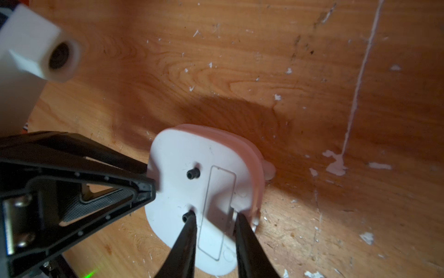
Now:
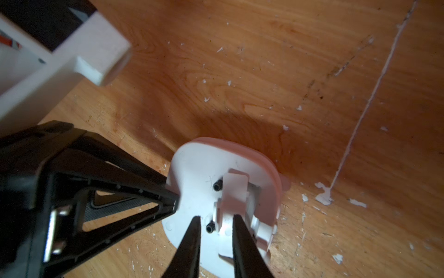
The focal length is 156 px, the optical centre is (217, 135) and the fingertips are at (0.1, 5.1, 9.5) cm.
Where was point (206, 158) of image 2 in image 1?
[182, 144]
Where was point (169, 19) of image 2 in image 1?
[144, 18]
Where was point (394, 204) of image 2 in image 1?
[428, 158]
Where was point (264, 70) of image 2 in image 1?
[244, 40]
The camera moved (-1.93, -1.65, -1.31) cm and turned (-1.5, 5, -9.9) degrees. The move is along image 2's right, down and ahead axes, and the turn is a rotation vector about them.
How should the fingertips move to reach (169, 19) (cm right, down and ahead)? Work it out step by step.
Same point in image 1: (144, 18)
Lens distortion: small
Corrected for the turn = (144, 18) rotated by (1.5, -5, 9.9) degrees = (148, -6)
Shift in y = -6 − 19 = -25 px
Pixels from centre = -6 − 135 = -141 px
Depth = (focal length × move down − pixels from centre × move ahead) ÷ shift = (156 × (-1.65) − (-141) × (-1.31)) ÷ (-25) = (-257.4 − 184.71) ÷ (-25) = -442.11 ÷ (-25) = 17.7 cm
Right of the camera ≈ -5.4 cm
Down from the camera ≈ -12.4 cm
Offset = (right, down, depth) − fingertips = (-5.4, -12.4, 17.7) − (0.1, 5.1, 9.5) = (-5.5, -17.5, 8.2) cm
Is that point where the fingertips would close? no
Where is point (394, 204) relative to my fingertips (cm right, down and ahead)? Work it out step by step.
Same point in image 1: (428, 158)
Lens distortion: small, but non-square pixels can throw off triangulation
Depth by eye ≈ 10.9 cm
Right of the camera ≈ 12.4 cm
Down from the camera ≈ 4.5 cm
Offset = (right, down, depth) − fingertips = (12.4, 4.5, 10.9) − (0.1, 5.1, 9.5) = (12.3, -0.6, 1.4) cm
Is that point where the fingertips would close? no
